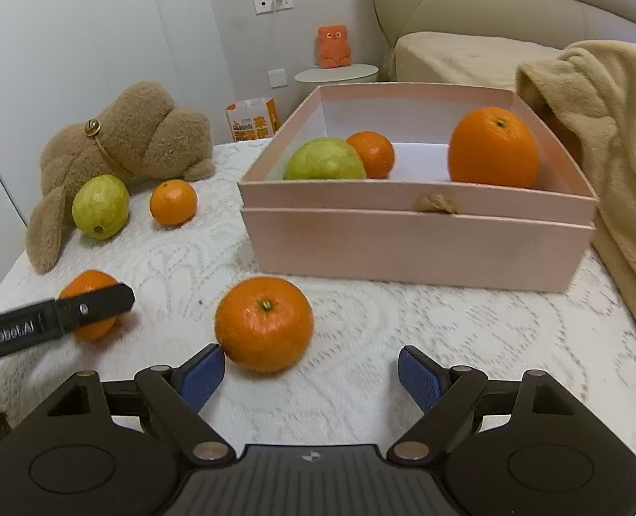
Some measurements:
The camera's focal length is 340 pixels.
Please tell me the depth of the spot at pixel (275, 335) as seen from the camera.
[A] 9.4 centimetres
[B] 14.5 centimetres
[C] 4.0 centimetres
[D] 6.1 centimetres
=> B
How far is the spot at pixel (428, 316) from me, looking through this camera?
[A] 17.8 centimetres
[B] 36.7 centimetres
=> A
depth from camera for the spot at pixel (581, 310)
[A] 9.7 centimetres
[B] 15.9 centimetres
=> B
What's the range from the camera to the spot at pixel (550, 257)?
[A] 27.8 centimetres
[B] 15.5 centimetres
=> B
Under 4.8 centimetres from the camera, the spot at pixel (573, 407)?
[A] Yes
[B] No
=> B
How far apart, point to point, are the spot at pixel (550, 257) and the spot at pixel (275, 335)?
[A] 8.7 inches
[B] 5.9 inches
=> B
